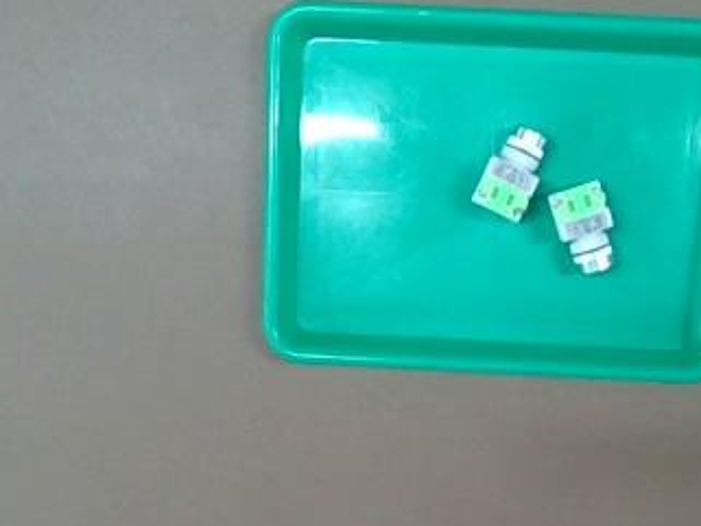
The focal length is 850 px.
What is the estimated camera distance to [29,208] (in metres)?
0.664

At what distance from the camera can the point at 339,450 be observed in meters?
0.648

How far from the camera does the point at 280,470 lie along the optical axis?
25.78 inches

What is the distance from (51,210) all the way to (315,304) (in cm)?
20.7

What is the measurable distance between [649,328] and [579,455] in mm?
111

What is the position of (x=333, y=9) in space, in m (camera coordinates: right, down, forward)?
(-0.010, -0.172, 0.606)

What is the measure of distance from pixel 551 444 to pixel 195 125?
13.99 inches

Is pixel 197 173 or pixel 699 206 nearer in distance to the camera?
pixel 699 206

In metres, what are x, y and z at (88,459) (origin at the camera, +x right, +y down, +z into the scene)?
(-0.203, 0.155, 0.672)

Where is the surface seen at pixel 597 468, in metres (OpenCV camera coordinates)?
(0.190, 0.158, 0.625)

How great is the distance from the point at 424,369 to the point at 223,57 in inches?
10.59

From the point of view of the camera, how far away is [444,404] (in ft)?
2.088

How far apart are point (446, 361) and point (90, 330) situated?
0.272 meters

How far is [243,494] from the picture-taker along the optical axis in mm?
660

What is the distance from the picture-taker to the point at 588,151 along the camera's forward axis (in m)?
0.611

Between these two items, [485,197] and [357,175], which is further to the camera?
[357,175]

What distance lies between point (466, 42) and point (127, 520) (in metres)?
0.447

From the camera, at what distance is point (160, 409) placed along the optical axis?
663 millimetres

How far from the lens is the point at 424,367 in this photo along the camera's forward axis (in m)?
0.615

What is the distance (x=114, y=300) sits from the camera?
661 millimetres
